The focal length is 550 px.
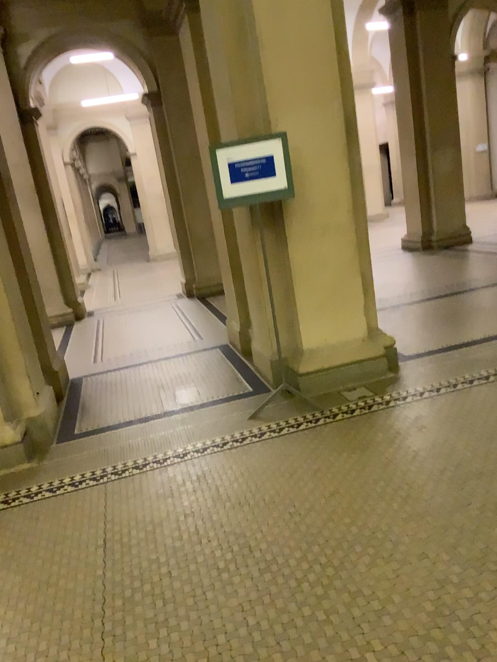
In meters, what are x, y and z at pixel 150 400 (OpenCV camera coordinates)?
(-0.76, 0.60, 4.30)

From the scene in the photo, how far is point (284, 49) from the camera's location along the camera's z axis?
3598mm

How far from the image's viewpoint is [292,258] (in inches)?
153

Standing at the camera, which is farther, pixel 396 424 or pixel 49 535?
pixel 396 424

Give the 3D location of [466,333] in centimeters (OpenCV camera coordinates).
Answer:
(184, 8, 462)

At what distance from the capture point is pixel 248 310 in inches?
177

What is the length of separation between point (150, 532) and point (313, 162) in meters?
2.56

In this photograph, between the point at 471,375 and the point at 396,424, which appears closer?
the point at 396,424

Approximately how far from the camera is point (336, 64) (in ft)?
12.6

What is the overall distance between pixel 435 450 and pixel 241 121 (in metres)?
2.58

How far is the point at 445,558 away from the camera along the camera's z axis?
2100 millimetres

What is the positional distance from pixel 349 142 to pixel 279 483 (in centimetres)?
243

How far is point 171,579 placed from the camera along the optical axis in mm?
2234

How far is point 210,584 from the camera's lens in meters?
2.17

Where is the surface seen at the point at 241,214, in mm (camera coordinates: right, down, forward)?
(-46, -771, 3871)

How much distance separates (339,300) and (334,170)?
3.02ft

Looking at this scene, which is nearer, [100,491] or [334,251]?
[100,491]

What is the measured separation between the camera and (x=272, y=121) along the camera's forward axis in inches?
148

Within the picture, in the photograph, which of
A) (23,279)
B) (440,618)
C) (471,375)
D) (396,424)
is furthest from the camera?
(23,279)

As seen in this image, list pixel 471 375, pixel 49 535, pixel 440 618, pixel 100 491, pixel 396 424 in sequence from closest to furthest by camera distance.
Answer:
pixel 440 618, pixel 49 535, pixel 100 491, pixel 396 424, pixel 471 375

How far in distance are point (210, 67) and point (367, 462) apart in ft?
9.76

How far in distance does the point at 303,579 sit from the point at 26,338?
2750 millimetres

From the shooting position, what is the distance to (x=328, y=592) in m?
2.03
